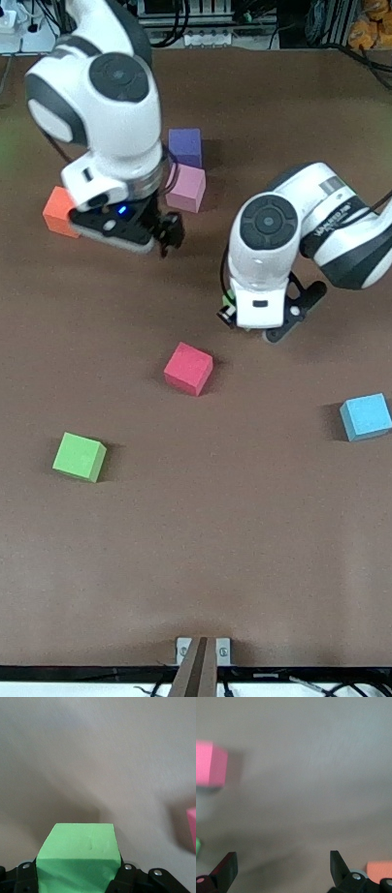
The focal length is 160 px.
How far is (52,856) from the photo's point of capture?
0.103m

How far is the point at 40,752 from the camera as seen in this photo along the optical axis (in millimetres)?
172

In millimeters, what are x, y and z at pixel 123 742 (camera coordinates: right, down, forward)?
(26, -55, 167)

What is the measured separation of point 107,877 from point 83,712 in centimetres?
15.2

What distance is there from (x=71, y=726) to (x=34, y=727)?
0.040 meters

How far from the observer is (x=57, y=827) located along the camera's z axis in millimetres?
142

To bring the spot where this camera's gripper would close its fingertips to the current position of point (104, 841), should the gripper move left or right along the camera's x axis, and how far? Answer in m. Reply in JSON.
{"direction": "right", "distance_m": 0.022}

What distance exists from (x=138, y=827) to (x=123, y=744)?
0.096m

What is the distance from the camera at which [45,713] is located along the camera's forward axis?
163 mm

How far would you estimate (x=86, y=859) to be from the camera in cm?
10.2

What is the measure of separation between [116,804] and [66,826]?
6.5 cm

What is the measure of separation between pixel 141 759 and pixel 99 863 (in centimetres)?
11.6

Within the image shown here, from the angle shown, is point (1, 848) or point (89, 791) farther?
point (1, 848)

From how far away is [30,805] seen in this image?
0.185m

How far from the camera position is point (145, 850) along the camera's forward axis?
0.636 feet

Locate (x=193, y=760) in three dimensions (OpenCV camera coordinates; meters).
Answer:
(0.100, -0.036, 0.169)

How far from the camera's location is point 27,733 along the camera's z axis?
168mm

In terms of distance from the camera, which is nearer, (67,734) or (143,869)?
(67,734)

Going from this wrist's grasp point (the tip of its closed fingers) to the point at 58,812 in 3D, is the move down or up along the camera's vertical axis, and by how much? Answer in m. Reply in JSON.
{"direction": "up", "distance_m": 0.043}

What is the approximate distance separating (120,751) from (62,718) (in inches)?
2.75

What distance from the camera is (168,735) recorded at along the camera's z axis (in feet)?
0.540

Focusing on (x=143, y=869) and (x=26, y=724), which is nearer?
(x=26, y=724)

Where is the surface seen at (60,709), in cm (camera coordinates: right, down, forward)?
(-3.9, -8.8, 16.2)

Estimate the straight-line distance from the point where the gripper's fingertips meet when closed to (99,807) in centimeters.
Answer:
5.7

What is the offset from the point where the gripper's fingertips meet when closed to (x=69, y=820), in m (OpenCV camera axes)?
(-0.017, -0.034, 0.025)
